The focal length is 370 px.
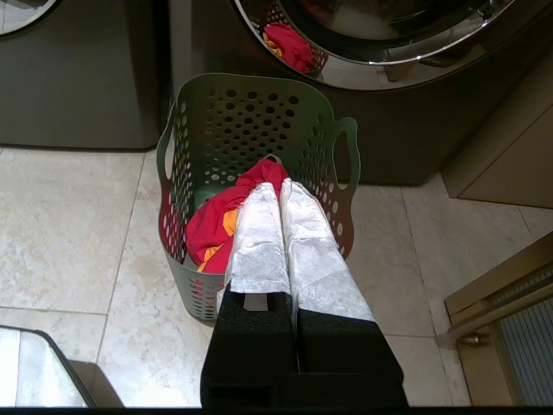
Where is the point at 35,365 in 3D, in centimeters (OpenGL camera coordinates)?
(-29.6, -19.4, -43.0)

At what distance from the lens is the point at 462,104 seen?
81.3cm

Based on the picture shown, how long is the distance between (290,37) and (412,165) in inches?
19.43

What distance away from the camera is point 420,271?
0.928m

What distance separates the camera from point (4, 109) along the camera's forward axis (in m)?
0.780

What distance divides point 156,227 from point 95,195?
175 mm

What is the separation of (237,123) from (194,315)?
0.408 m

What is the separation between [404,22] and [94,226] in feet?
2.488

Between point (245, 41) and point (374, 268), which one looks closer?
point (245, 41)

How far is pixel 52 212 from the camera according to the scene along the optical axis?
81.6 cm

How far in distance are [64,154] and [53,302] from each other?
40.0 centimetres

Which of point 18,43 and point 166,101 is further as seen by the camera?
point 166,101

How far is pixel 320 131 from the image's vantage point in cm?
73.1

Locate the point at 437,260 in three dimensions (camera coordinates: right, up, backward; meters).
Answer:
(0.402, -0.133, -0.957)

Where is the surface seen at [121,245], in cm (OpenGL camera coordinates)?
(-34.7, -8.5, -80.4)

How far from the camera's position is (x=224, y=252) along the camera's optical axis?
0.660 meters

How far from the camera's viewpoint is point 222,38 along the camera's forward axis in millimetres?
680

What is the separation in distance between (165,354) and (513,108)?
0.911 m

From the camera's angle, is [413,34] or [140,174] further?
[140,174]

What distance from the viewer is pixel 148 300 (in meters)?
0.749

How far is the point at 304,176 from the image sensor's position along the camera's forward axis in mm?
803
